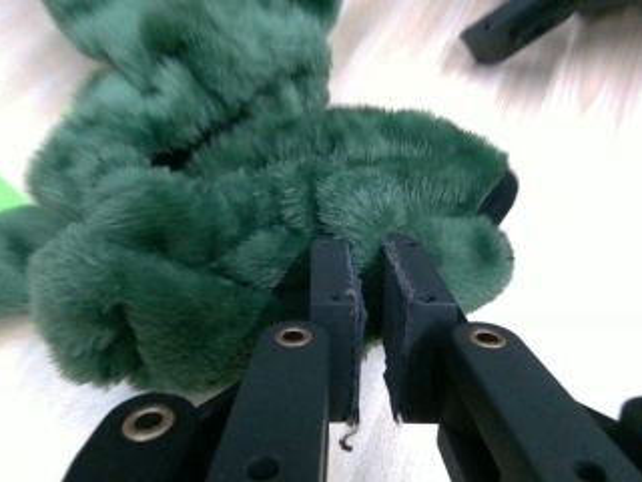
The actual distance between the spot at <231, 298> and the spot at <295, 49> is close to 10.4cm.
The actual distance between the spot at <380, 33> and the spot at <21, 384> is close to 20.2cm.
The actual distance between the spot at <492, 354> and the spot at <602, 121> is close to 17.8cm.
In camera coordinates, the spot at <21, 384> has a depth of 12.9cm.
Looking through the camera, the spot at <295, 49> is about 16.2cm away.
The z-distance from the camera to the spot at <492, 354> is 6.8cm.
